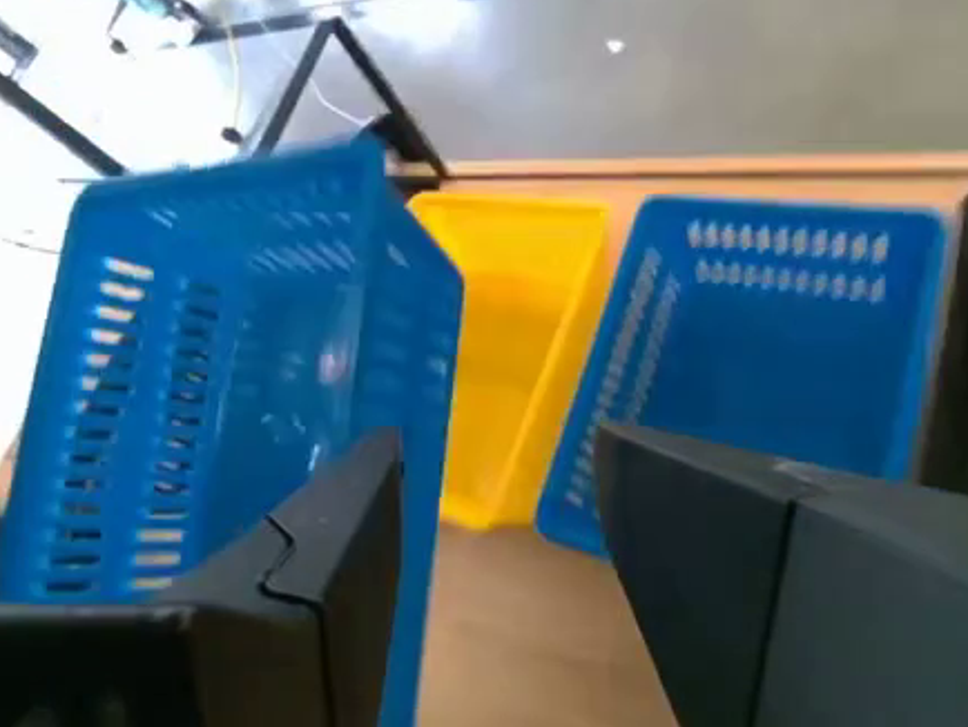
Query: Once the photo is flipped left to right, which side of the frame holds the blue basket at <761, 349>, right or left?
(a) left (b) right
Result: a
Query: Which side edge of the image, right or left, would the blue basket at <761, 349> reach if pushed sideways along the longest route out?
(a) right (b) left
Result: b
